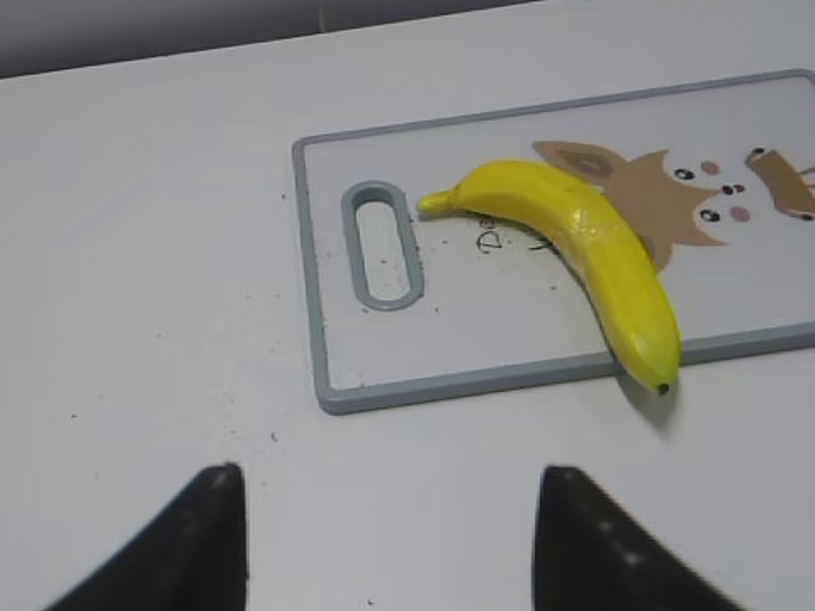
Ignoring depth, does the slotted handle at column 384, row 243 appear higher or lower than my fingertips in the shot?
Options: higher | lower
higher
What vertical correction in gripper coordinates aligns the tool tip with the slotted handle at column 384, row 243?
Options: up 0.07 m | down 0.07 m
down 0.07 m
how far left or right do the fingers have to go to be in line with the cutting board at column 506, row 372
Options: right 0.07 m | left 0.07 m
right 0.07 m
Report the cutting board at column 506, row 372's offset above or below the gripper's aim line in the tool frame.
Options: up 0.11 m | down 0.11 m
down 0.11 m
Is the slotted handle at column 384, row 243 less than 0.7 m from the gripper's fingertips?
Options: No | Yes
Yes
